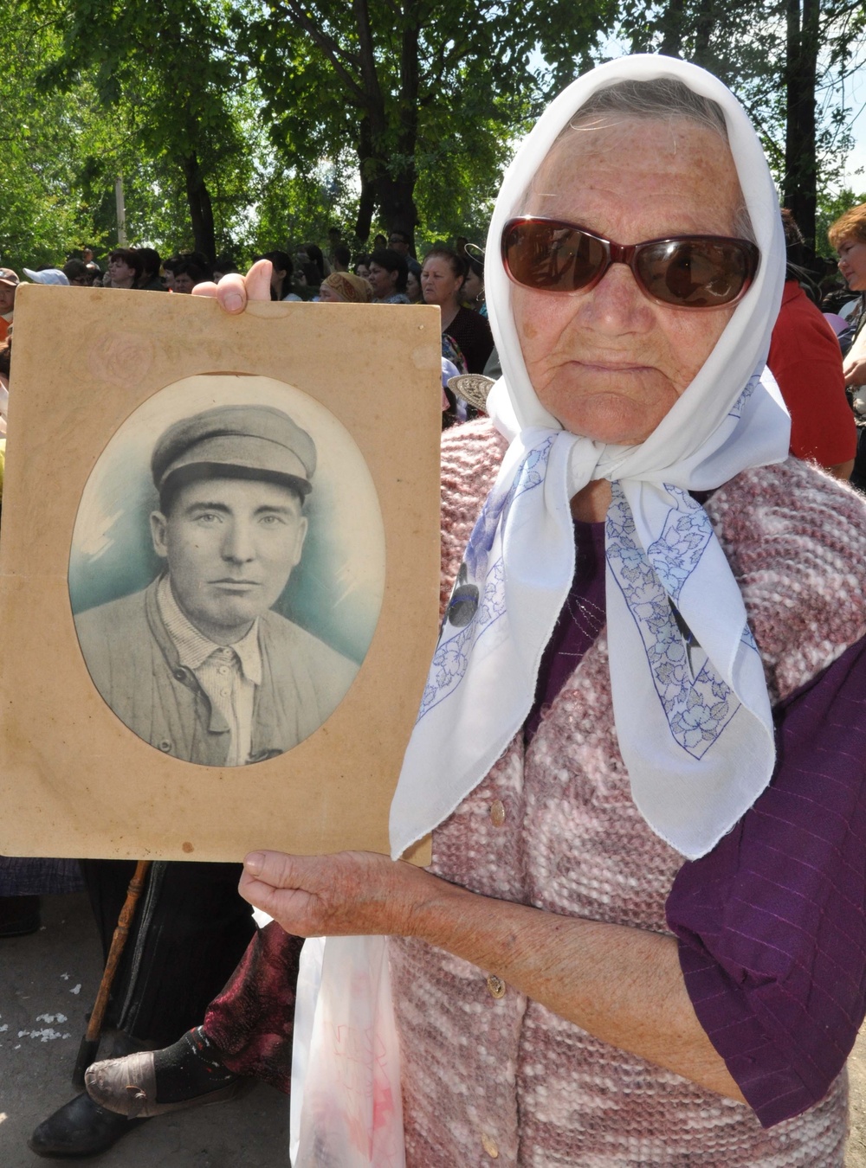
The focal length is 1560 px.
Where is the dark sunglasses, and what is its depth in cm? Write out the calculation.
Position in the image: (645, 260)
Edges: (502, 249), (752, 274)
Apparent size = √((752 − 502)² + (274 − 249)²) = 251 px
Actual size ≈ 14.2 cm
Depth = focal length × actual size ÷ apparent size = 1560 × 14.2 ÷ 251 = 88.3 cm
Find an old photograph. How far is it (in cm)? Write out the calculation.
Position in the image: (227, 567)
Edges: (213, 764), (241, 379)
Apparent size = √((241 − 213)² + (764 − 379)²) = 386 px
Actual size ≈ 22.9 cm
Depth = focal length × actual size ÷ apparent size = 1560 × 22.9 ÷ 386 = 92.5 cm
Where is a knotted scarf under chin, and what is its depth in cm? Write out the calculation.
Position in the image: (646, 639)
Edges: (562, 433), (678, 850)
Apparent size = √((678 − 562)² + (850 − 433)²) = 433 px
Actual size ≈ 24.3 cm
Depth = focal length × actual size ÷ apparent size = 1560 × 24.3 ÷ 433 = 87.5 cm
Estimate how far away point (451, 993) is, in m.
0.923
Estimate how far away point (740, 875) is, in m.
0.802
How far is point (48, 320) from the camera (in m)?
0.905
